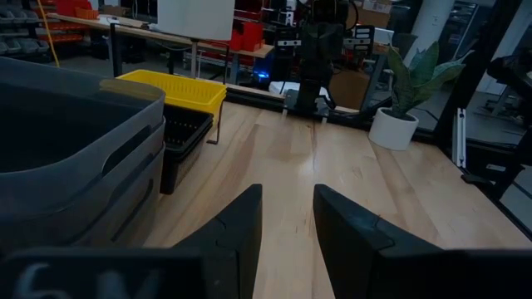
1. Measure how far the black basket at (189, 123) is from the gripper's fingertips.
About 11.0 inches.
2. Looking at the image, how far left or right of the fingertips is the yellow basket at (196, 95)?
5.3 inches to the left.
3. How far ahead of the fingertips, along the gripper's axis, is the yellow basket at (196, 95)?
About 14.5 inches.
